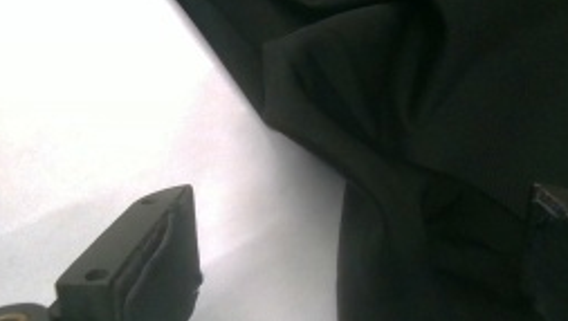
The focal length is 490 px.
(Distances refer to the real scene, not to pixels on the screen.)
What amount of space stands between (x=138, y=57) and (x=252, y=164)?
50mm

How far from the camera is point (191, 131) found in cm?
14.4

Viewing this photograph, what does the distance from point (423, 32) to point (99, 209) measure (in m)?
0.105

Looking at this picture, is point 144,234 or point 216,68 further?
point 216,68

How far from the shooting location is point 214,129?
5.72 inches

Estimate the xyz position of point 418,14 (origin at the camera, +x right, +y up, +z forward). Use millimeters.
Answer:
(41, 44, 147)

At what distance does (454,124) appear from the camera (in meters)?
0.131

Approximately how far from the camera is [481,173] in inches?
4.83

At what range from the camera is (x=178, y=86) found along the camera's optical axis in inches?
5.94

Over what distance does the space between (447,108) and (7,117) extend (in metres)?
0.122

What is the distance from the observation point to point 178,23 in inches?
6.37

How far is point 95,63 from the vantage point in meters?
0.151

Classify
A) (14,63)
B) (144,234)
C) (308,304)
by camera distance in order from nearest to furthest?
(144,234)
(308,304)
(14,63)

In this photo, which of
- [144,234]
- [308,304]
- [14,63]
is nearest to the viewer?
[144,234]

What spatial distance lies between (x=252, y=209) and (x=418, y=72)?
62 mm

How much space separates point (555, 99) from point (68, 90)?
0.470 ft

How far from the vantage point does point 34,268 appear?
122 millimetres

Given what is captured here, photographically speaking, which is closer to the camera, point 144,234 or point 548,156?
point 144,234

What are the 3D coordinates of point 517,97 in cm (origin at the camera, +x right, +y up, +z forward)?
(6.8, 1.8, 13.9)

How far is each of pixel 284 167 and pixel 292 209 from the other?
0.044ft

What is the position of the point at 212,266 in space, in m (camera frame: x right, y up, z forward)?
(-0.018, -0.027, 0.126)

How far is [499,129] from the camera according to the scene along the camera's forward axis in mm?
133

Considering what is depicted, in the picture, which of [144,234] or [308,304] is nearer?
[144,234]
